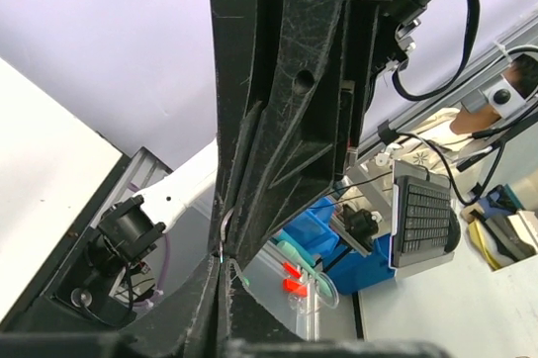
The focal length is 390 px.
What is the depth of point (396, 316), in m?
2.525
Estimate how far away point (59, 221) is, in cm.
60.0
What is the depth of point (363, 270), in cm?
267.1
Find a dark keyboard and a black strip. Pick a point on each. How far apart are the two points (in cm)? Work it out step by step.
Dark keyboard: at (423, 200), depth ≈ 66.3 cm
Black strip: at (80, 224), depth ≈ 62.4 cm
Gap in the image plane ≈ 57.3 cm
Depth gap = 66.3 - 62.4 = 3.9 cm
Distance = sqrt(gap in the image plane^2 + depth gap^2) = sqrt(57.3^2 + 3.9^2) = 57.4 cm
